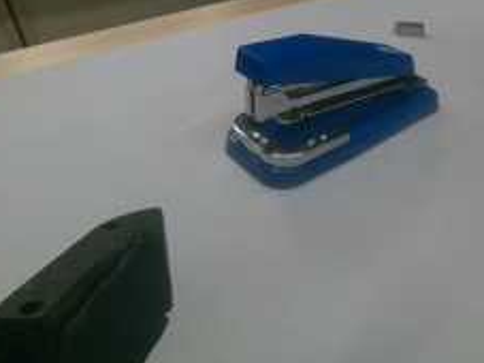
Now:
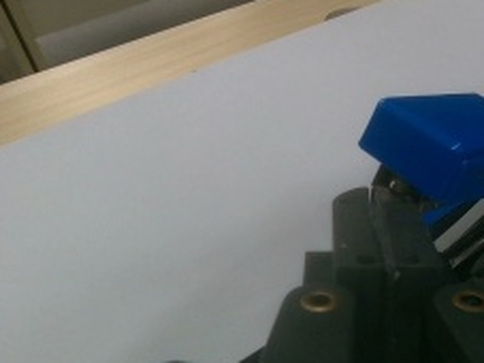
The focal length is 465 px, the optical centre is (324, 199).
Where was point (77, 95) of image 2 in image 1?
[94, 51]
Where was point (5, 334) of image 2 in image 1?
[54, 146]
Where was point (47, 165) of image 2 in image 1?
[77, 76]
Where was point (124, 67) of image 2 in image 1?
[128, 37]
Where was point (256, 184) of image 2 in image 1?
[214, 87]
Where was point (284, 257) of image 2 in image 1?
[226, 118]
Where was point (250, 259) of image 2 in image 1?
[205, 119]
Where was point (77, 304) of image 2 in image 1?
[97, 135]
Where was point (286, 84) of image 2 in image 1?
[242, 40]
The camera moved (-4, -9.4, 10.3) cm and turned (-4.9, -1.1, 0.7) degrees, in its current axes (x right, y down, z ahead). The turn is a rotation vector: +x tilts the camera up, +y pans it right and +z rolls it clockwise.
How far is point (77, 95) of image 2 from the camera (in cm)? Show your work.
Same point in image 1: (94, 51)
Lens distortion: small
With the camera's turn undone = (94, 51) rotated by (4.9, 1.1, -0.7) degrees = (96, 10)
Disparity in y = 10 − 95 = -85 px
Pixels from centre = 10 − 199 = -189 px
Depth = (focal length × move down − pixels from centre × move ahead) ÷ disparity = (465 × (-9.4) − (-189) × 10.3) ÷ (-85) = (-4371 − (-1946.7)) ÷ (-85) = -2424.3 ÷ (-85) = 28.5 cm
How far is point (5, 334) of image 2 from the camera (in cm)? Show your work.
Same point in image 1: (54, 146)
Lens distortion: small
With the camera's turn undone = (54, 146) rotated by (4.9, 1.1, -0.7) degrees = (61, 109)
Disparity in y = 109 − 334 = -225 px
Pixels from centre = 109 − 199 = -90 px
Depth = (focal length × move down − pixels from centre × move ahead) ÷ disparity = (465 × (-9.4) − (-90) × 10.3) ÷ (-225) = (-4371 − (-927)) ÷ (-225) = -3444 ÷ (-225) = 15.3 cm
